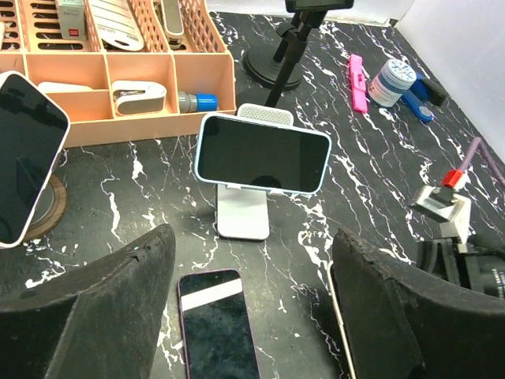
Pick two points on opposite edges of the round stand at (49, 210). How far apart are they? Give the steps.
Actual span ≈ 6.7 cm
Edges: (38, 238), (61, 182)
Span in pixels = √((61 - 38)² + (238 - 182)²) = 61 px
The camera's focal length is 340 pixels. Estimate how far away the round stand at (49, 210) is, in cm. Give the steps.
Depth = focal length × actual span / span in pixels = 340 × 6.7 / 61 = 37.3 cm
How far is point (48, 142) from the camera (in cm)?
32.8
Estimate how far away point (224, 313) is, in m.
0.363
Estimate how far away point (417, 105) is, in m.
0.696
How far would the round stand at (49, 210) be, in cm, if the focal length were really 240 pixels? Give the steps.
Depth = focal length × actual span / span in pixels = 240 × 6.7 / 61 = 26.4 cm
